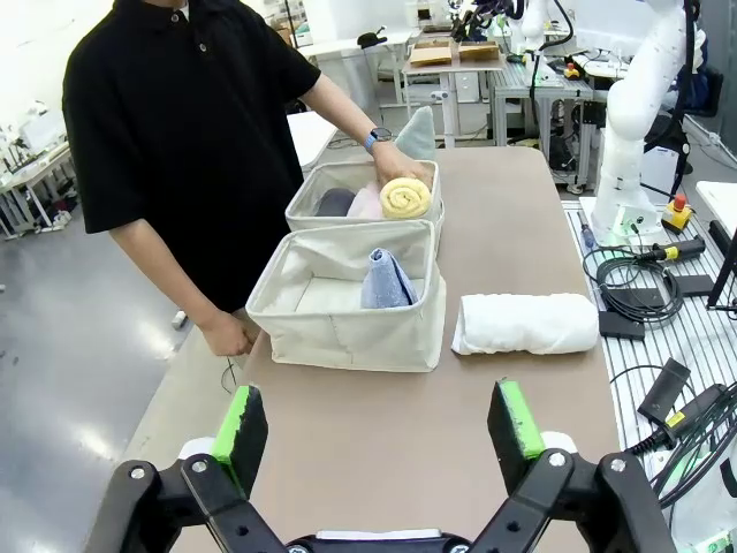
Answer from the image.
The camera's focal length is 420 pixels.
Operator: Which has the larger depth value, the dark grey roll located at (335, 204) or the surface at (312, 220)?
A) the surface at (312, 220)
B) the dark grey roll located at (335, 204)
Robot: B) the dark grey roll located at (335, 204)
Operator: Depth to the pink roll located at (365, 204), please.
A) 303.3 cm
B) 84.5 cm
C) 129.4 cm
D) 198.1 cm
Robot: B) 84.5 cm
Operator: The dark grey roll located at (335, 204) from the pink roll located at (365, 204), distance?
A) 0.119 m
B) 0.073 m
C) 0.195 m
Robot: B) 0.073 m
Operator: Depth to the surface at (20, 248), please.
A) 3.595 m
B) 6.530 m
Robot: A) 3.595 m
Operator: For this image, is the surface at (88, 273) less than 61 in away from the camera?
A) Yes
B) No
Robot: B) No
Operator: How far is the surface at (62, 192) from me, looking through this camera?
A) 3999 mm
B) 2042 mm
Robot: A) 3999 mm
